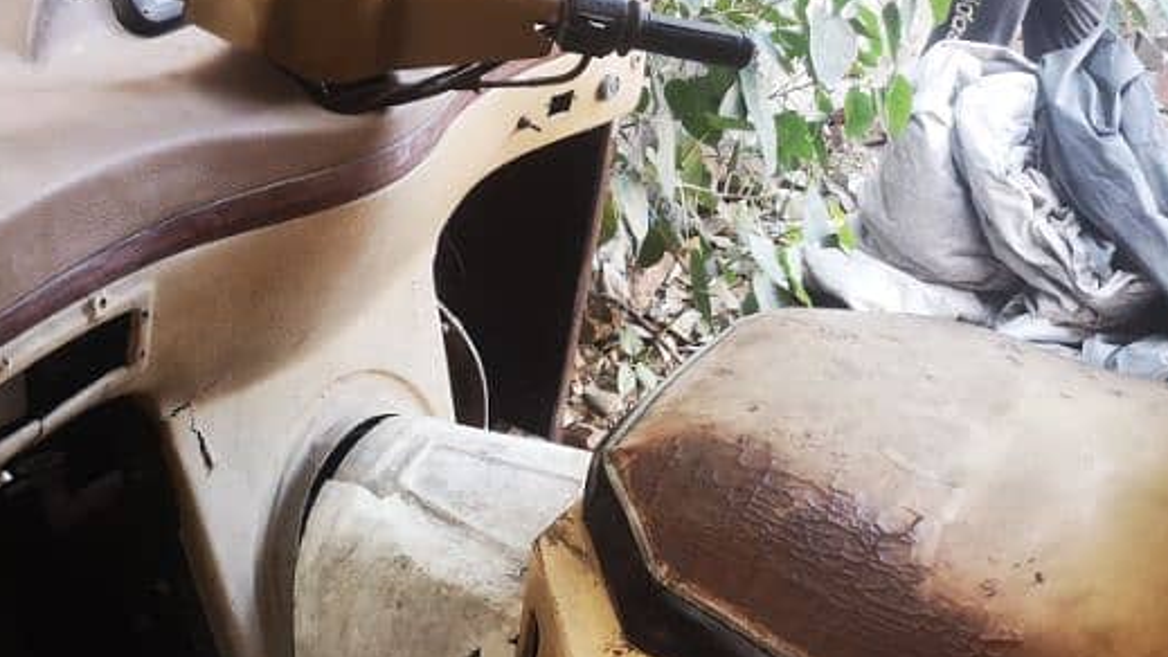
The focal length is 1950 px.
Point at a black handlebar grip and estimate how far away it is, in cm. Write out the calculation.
Position in the image: (640, 30)
Opposite edges: (559, 12), (755, 55)
Span in pixels = √((755 − 559)² + (55 − 12)²) = 201 px
Real span ≈ 12.7 cm
Distance from the camera = focal length × real span ÷ span in pixels = 1950 × 12.7 ÷ 201 = 123.2 cm
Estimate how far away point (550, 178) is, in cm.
179.0
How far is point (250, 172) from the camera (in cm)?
125.4
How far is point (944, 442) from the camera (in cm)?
105.3
